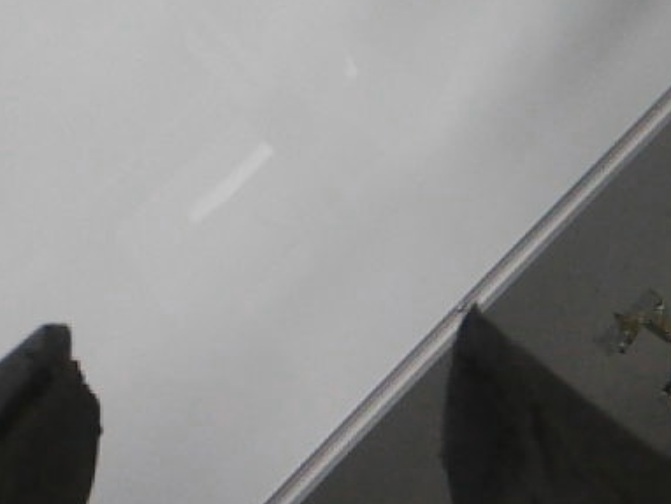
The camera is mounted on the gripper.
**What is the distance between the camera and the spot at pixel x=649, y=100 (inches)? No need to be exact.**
Somewhere near 17 inches.

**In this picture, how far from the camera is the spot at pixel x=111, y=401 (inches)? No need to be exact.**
The spot at pixel x=111, y=401 sits about 13 inches away.

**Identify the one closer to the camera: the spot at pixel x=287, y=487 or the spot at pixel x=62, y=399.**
The spot at pixel x=62, y=399, I think.

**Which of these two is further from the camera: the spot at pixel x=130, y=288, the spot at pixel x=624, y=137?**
Farther: the spot at pixel x=624, y=137

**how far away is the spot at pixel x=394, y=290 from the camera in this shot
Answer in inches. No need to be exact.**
Roughly 15 inches from the viewpoint.

